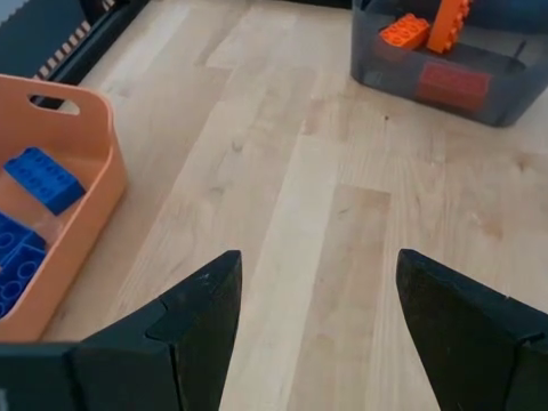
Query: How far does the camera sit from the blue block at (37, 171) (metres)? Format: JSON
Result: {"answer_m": 0.309}
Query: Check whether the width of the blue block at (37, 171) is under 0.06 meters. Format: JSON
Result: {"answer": true}
